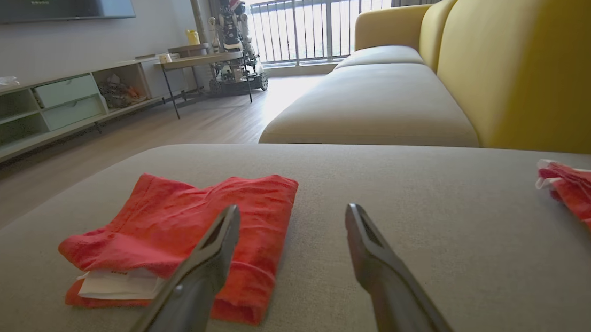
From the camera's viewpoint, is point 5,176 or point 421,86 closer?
point 421,86

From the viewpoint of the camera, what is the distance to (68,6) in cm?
194.2

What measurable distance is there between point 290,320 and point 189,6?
3.802 meters

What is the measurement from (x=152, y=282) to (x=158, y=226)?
5.4 cm

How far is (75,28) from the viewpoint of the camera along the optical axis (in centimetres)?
205.7

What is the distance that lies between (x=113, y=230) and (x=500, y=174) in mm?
468

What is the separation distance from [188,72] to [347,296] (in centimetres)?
312.4

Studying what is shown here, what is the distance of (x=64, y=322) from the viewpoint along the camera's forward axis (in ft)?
0.770

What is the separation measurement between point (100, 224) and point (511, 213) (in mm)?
488

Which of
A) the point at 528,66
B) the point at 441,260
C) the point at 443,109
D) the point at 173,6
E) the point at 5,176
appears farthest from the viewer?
the point at 173,6

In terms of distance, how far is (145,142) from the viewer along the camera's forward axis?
1.856 m

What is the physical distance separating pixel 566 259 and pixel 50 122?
247.5cm

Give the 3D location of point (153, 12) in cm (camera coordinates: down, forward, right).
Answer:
(-161.8, 271.2, -148.4)

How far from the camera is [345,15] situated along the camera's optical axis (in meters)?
3.380

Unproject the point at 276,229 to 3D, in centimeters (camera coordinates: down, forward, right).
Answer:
(5.9, 24.5, -1.7)

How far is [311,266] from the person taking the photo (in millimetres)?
245

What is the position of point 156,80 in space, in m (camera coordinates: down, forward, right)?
(-0.801, 2.438, -1.292)

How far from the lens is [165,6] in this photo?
2.854 metres

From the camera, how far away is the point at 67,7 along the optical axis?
194.2 cm

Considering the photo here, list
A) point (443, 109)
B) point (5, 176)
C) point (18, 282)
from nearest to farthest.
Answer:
point (18, 282), point (443, 109), point (5, 176)

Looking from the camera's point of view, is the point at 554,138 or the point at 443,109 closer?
the point at 554,138

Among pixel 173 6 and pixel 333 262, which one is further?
pixel 173 6

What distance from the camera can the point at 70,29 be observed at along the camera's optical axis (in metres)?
2.030
